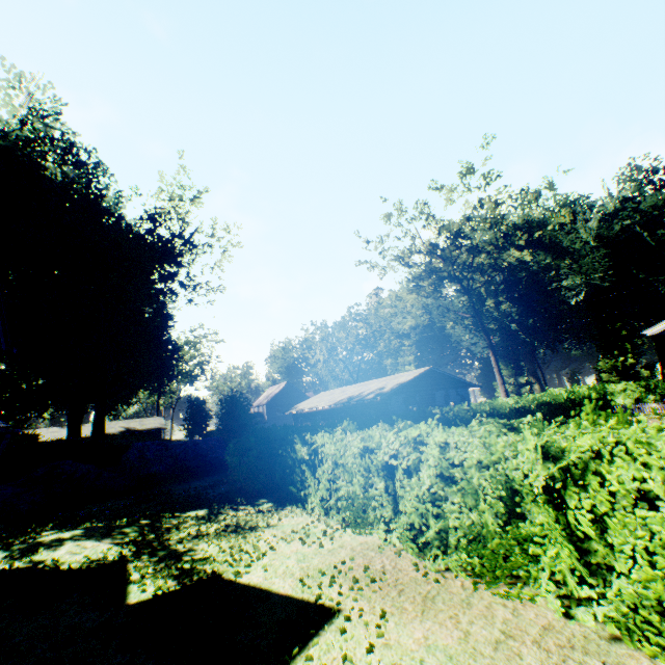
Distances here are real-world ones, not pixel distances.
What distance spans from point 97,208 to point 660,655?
37.9 m

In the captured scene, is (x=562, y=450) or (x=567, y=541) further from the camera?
(x=562, y=450)

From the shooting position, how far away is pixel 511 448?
511 centimetres

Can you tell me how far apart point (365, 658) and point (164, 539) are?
7235mm

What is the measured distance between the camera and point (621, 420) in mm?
4906

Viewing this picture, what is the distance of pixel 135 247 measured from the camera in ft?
91.1

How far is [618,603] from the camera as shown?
3.64 metres

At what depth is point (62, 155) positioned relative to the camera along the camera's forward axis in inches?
1015

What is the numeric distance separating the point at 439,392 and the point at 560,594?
2674cm

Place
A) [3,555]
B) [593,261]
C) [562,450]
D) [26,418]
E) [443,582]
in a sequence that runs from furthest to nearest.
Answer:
[26,418]
[593,261]
[3,555]
[443,582]
[562,450]

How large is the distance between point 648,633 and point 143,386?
61.3 meters

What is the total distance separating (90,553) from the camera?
8445 millimetres

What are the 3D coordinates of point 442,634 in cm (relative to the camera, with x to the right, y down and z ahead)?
(140, 384, 423)

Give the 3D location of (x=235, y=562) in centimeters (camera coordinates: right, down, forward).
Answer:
(-211, 500, 722)

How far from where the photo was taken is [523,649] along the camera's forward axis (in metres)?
3.82

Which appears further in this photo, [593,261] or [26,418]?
[26,418]

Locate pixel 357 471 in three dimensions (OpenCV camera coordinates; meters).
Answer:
(0.66, 3.58, 8.59)

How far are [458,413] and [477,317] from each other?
18412mm

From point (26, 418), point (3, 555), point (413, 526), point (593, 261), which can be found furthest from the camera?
point (26, 418)

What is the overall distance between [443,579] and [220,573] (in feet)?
14.1

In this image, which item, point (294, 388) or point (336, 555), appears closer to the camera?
point (336, 555)

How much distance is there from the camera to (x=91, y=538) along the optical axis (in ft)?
30.2

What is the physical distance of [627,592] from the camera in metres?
3.54
